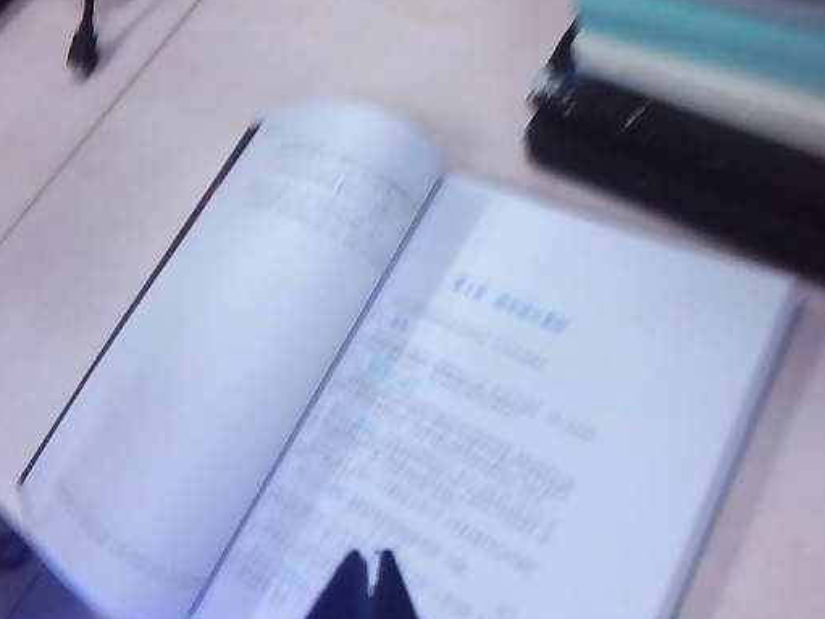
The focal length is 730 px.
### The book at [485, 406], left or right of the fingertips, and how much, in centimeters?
right: 2.3

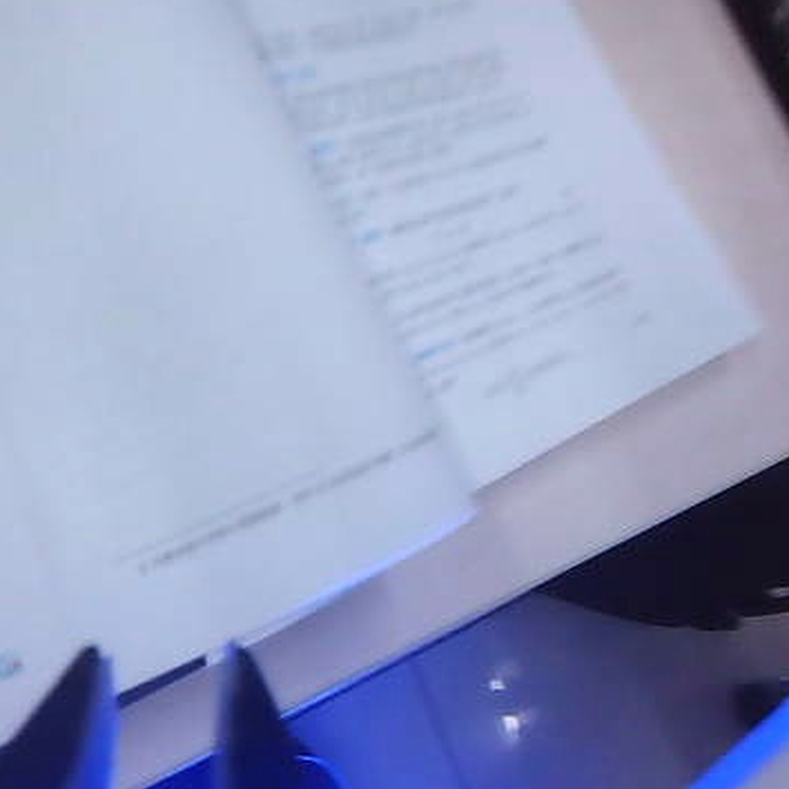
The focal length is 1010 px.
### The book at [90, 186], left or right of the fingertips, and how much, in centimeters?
left: 3.4

